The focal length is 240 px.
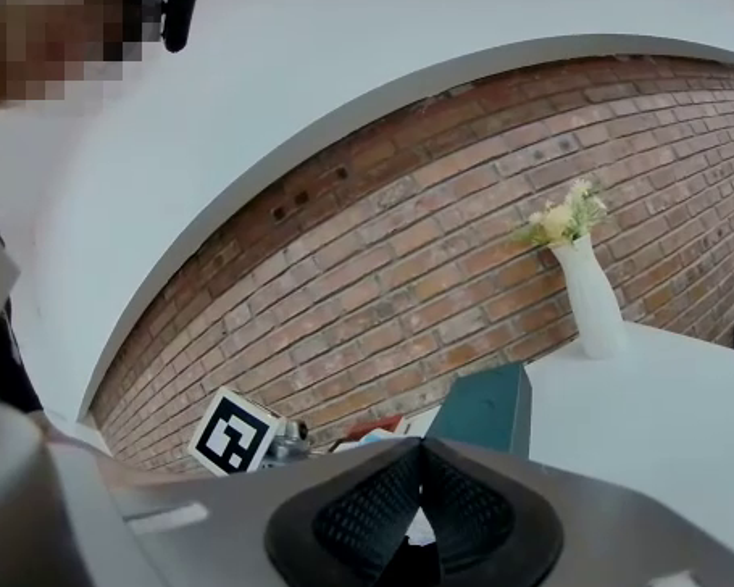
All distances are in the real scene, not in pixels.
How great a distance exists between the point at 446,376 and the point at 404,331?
15.3 cm

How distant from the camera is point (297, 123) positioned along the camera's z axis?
18.56 inches

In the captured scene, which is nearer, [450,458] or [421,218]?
[450,458]

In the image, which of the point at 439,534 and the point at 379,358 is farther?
the point at 379,358

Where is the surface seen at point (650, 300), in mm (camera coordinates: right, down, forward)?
(735, -5, 373)

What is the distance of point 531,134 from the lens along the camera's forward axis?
46.1 centimetres

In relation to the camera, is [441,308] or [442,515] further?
[441,308]

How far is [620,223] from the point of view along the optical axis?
1.312ft

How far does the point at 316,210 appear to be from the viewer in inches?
24.38

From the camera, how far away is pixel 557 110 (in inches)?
17.06

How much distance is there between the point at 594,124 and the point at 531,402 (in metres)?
0.73

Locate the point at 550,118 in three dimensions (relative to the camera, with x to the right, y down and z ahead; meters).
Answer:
(0.432, -0.468, 0.441)

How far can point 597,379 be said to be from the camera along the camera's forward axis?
0.29 meters

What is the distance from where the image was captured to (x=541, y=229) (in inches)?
14.96

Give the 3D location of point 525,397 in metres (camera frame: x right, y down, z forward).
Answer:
(0.260, 0.174, 0.326)

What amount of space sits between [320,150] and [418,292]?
448 millimetres

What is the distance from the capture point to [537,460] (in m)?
0.23

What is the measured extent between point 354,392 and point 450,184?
0.57m

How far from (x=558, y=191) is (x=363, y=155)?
48.3 centimetres

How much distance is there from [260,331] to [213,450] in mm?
550

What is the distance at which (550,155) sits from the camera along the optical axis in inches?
17.71
